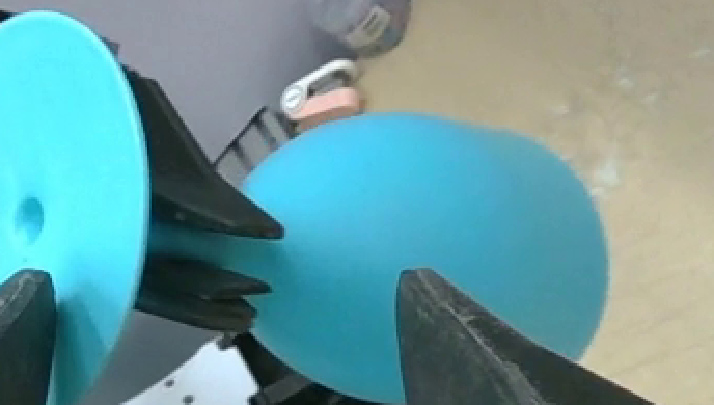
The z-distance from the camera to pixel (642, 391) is 0.526 m.
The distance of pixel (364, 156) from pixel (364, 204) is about 0.015 m.
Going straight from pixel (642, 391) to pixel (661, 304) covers 0.050 m.
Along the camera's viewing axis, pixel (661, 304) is 0.535 m out.
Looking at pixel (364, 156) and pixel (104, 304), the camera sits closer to pixel (104, 304).
